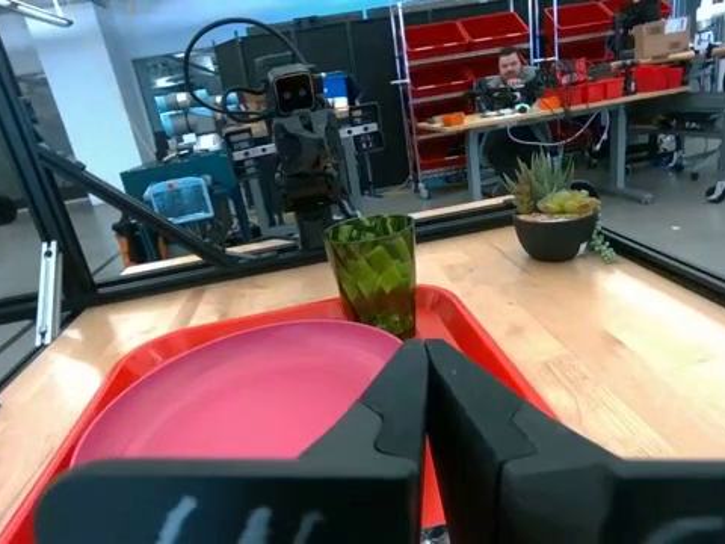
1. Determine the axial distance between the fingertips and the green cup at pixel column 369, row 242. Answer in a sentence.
The approach depth from the fingertips to the green cup at pixel column 369, row 242 is about 31.9cm.
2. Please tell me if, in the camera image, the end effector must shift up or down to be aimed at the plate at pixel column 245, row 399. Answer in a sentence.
For the fingers to point right at the plate at pixel column 245, row 399, the wrist-cam view says move down.
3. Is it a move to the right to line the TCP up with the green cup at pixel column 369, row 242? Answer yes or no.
no
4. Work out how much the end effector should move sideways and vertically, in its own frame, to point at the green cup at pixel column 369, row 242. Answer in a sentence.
In the tool frame, pointing the fingers straight at the green cup at pixel column 369, row 242 calls for a shift of 1.5cm left and 7.0cm down.
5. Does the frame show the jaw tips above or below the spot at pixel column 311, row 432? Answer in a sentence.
In the frame, the jaw tips are above the spot at pixel column 311, row 432.
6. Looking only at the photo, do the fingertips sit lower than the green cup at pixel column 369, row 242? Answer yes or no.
Yes.
